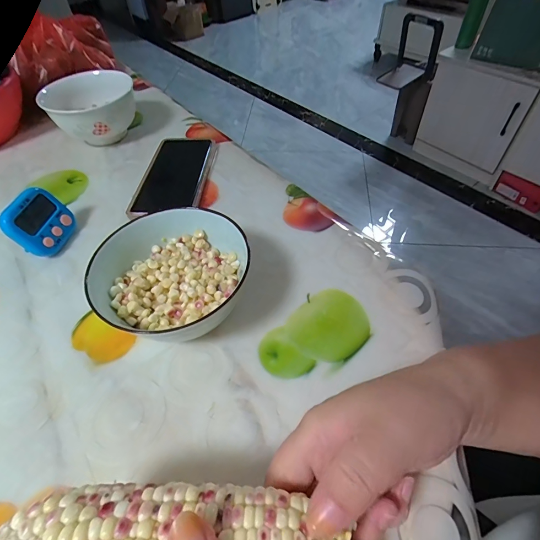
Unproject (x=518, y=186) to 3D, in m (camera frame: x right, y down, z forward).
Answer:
(1.204, -0.404, 1.602)

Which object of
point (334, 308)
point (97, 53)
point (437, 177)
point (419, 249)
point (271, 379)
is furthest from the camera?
point (437, 177)

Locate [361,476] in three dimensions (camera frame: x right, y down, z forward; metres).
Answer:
(0.037, 0.085, 0.136)

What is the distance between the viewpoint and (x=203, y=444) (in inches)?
9.19

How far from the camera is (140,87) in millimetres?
617

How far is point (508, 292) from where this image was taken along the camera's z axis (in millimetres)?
1269

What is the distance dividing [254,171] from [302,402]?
0.299m

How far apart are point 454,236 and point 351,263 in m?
1.395

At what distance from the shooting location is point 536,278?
1.308m

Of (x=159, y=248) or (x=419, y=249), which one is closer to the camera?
(x=159, y=248)

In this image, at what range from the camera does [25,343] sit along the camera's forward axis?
0.291 meters

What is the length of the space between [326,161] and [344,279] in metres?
1.604

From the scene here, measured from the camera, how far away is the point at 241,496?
0.516 ft

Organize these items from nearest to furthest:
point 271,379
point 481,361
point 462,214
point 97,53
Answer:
point 481,361 → point 271,379 → point 97,53 → point 462,214

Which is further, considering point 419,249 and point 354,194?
point 354,194

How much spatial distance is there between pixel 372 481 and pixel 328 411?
1.75 inches

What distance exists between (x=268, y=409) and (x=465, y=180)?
1.908 metres

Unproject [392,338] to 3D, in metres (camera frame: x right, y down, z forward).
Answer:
(0.103, 0.057, 0.277)

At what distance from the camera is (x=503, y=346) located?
0.237 m

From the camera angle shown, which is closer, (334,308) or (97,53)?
(334,308)

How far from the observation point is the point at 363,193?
1.672 m

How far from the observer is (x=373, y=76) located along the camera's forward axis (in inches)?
88.67

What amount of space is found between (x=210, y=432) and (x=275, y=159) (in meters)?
1.711
